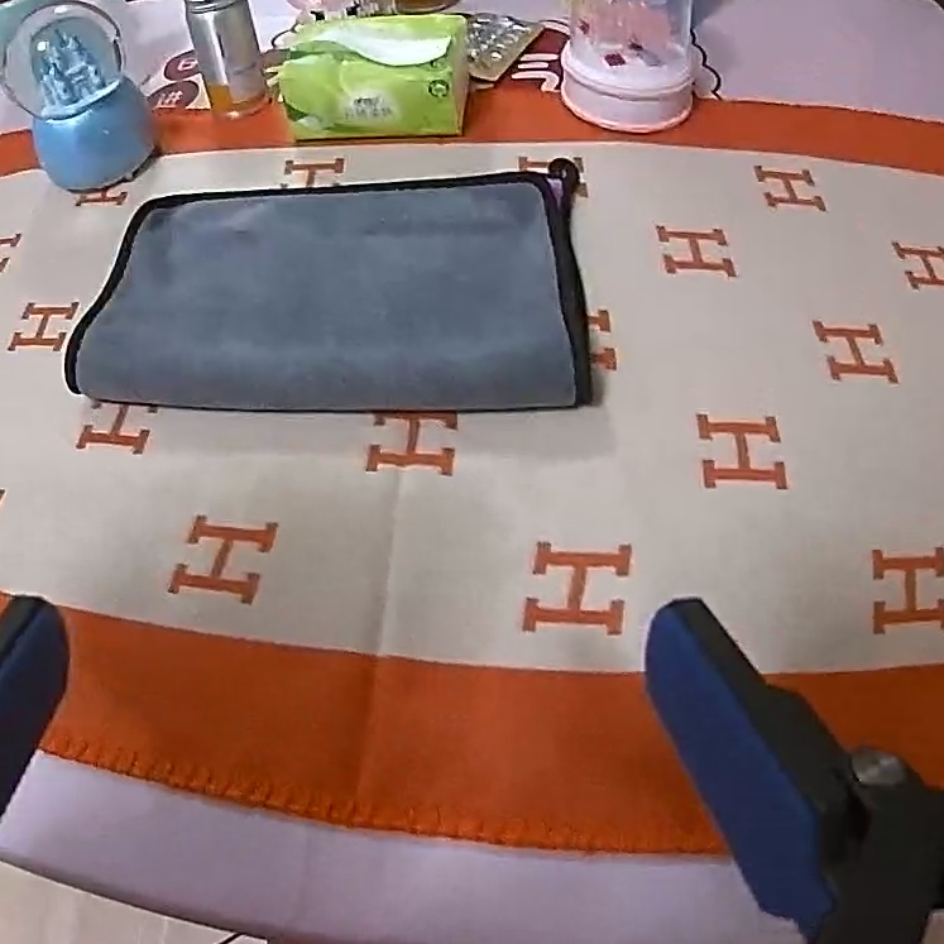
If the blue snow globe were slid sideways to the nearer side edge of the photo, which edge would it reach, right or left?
left
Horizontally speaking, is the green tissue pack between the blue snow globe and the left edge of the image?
no
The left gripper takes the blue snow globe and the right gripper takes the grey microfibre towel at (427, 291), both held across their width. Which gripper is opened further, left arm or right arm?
right arm
